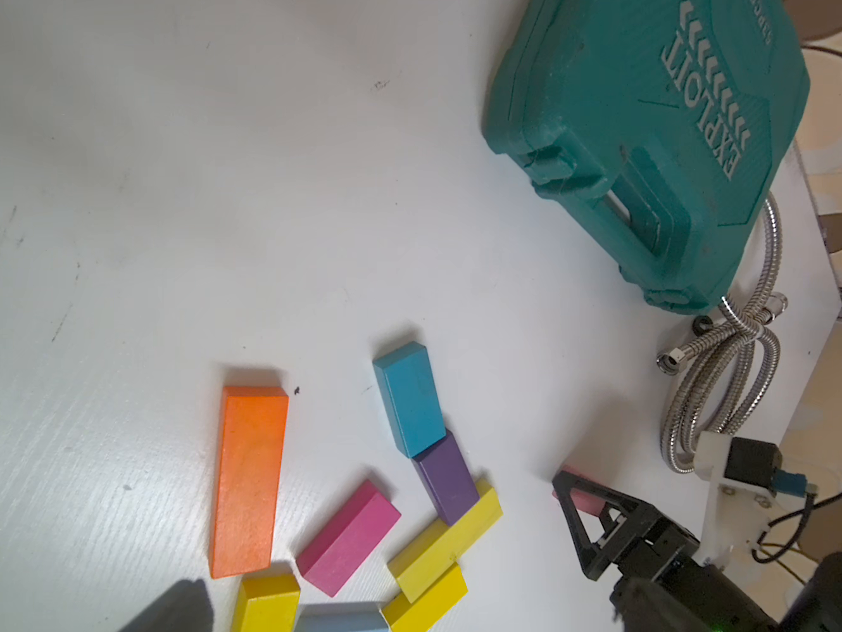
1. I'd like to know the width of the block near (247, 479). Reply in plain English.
Something like 3 cm.
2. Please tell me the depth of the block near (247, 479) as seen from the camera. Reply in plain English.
20 cm.
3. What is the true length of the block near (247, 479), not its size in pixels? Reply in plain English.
That's around 9 cm.
